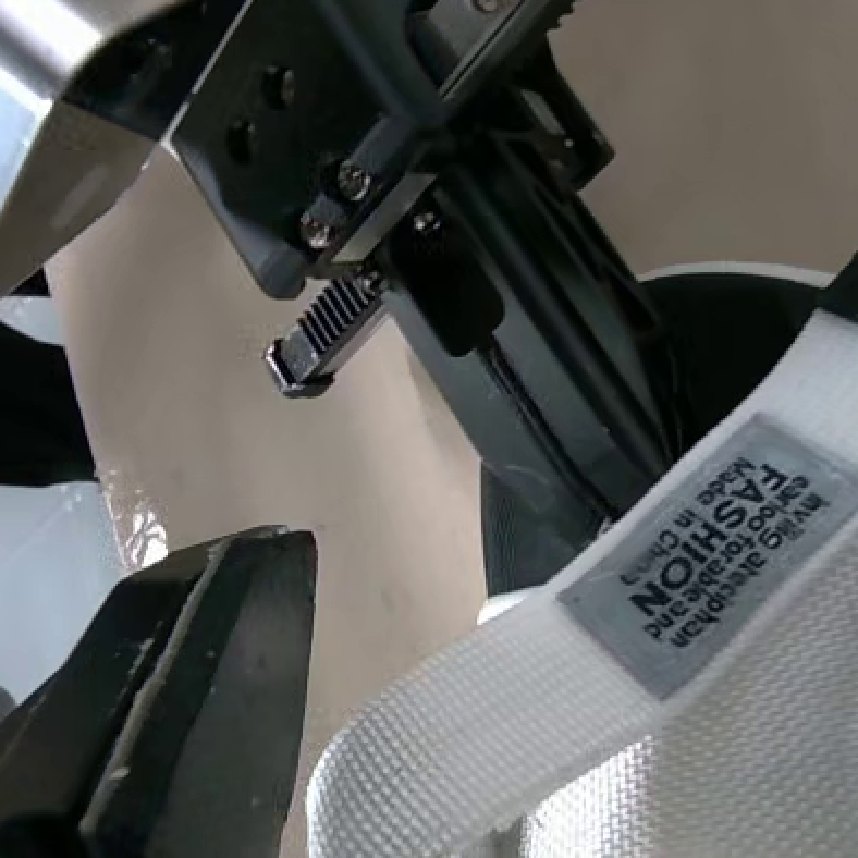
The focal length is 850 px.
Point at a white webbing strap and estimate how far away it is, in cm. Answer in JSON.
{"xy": [571, 676], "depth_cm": 9.1}
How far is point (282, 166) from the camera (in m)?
0.117
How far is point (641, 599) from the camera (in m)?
0.095
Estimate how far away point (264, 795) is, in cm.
7.6
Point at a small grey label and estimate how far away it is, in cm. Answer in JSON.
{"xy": [673, 593], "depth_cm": 9.5}
